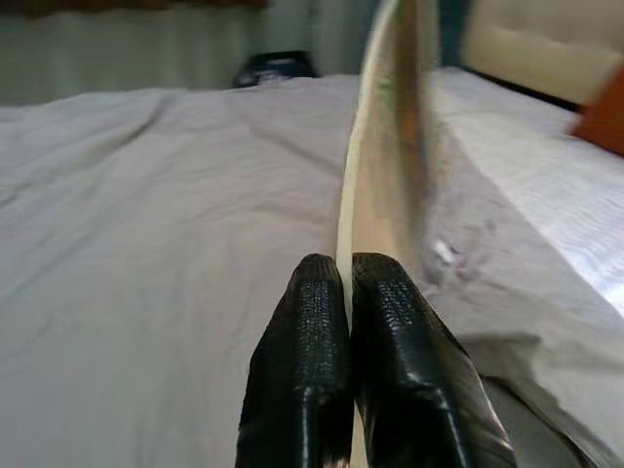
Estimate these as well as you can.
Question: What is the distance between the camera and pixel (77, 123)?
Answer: 32.7 in

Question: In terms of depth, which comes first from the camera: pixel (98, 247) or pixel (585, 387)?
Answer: pixel (585, 387)

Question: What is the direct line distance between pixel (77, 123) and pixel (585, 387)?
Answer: 37.8 in

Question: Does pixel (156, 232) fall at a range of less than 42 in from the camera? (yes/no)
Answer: yes

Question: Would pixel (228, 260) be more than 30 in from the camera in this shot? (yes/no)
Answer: no

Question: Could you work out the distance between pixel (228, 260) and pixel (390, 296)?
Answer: 18.7 in

